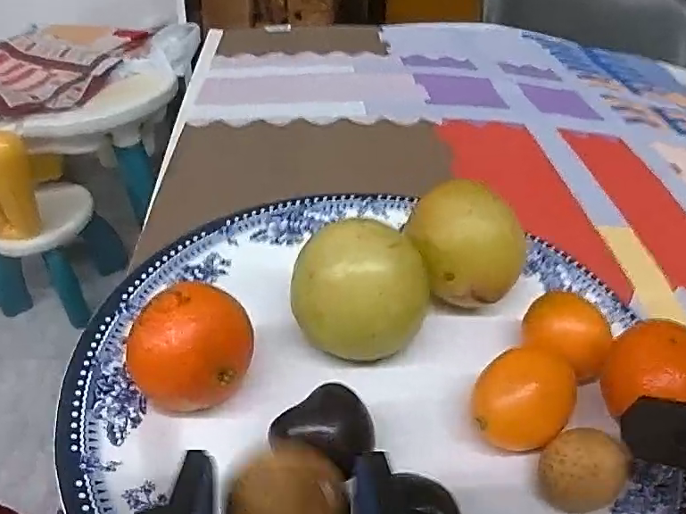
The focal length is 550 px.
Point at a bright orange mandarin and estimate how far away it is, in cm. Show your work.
Location: (189, 346)
Opposite edges: (143, 395), (236, 301)
Size in the image = √((236 − 143)² + (395 − 301)²) = 132 px
True size ≈ 4.0 cm
Depth = focal length × true size / size in the image = 550 × 4.0 / 132 = 16.7 cm
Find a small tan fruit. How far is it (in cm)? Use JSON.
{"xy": [582, 469], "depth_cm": 13.6}
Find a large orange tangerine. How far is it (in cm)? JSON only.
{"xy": [657, 368], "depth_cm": 12.8}
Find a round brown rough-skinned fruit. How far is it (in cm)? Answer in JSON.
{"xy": [285, 505], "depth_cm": 10.9}
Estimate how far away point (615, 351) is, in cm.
14.4
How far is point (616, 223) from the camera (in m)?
0.258
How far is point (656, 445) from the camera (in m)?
0.122
